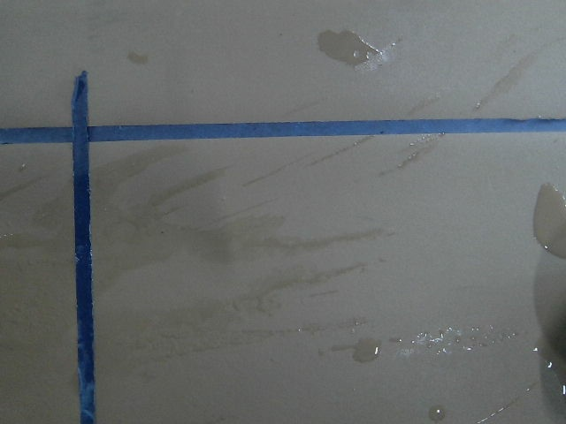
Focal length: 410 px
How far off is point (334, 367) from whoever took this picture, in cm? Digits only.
27.6
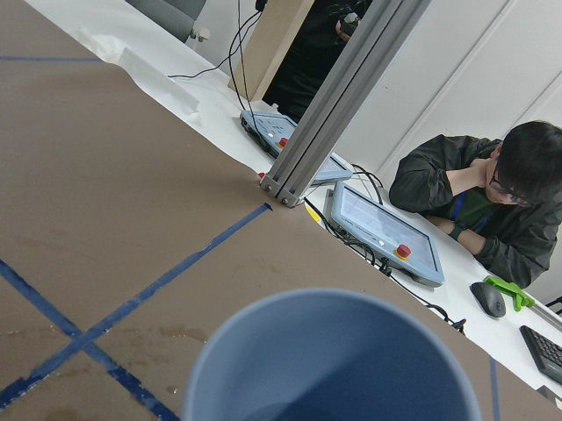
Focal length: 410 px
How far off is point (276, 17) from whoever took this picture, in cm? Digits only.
118.1
